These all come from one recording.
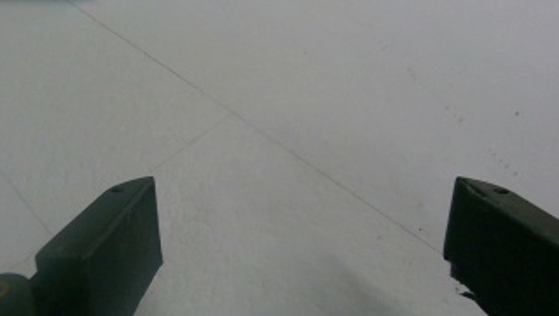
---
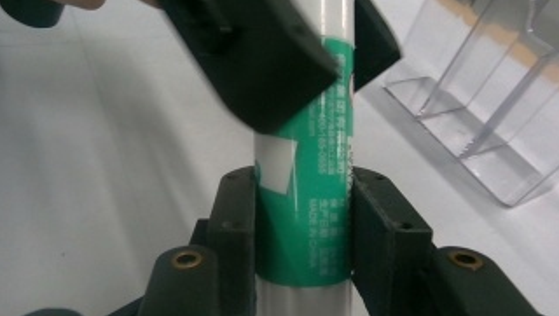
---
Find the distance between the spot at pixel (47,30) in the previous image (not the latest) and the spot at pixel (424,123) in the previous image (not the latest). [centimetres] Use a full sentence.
The distance of the spot at pixel (47,30) in the previous image (not the latest) from the spot at pixel (424,123) in the previous image (not the latest) is about 21.8 centimeters.
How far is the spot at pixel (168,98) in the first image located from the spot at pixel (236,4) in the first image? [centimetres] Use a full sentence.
As the crow flies, the spot at pixel (168,98) in the first image to the spot at pixel (236,4) in the first image is 9.4 centimeters.
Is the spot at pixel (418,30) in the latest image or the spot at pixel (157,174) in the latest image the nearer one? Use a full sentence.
In the depth comparison of the spot at pixel (418,30) in the latest image and the spot at pixel (157,174) in the latest image, the closer one is the spot at pixel (157,174) in the latest image.
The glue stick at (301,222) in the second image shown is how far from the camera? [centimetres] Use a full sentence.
The glue stick at (301,222) in the second image shown lies at roughly 8.9 centimeters from the camera.
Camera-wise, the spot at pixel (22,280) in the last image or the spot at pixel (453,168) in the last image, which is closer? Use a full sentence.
The spot at pixel (22,280) in the last image and the spot at pixel (453,168) in the last image differ in depth, and the closer of them is the spot at pixel (22,280) in the last image.
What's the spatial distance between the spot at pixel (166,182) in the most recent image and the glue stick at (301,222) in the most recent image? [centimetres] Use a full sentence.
distance from the spot at pixel (166,182) in the most recent image to the glue stick at (301,222) in the most recent image is roughly 11.9 centimeters
